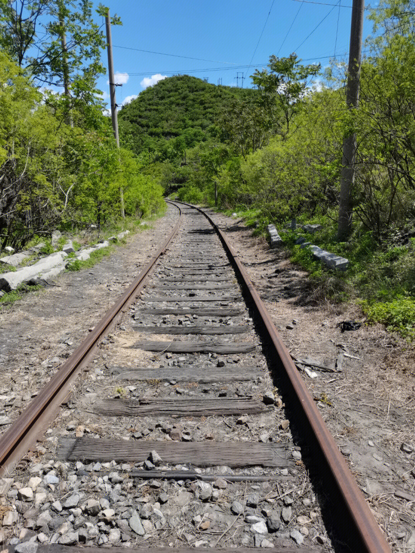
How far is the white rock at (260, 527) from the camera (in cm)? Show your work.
Opposite edges: (250, 528), (267, 528)
Real span ≈ 9.1 cm
Span in pixels = 267 - 250 = 17 px
Focal length ≈ 360 px
Depth = focal length × real span / span in pixels = 360 × 9.1 / 17 = 192.7 cm
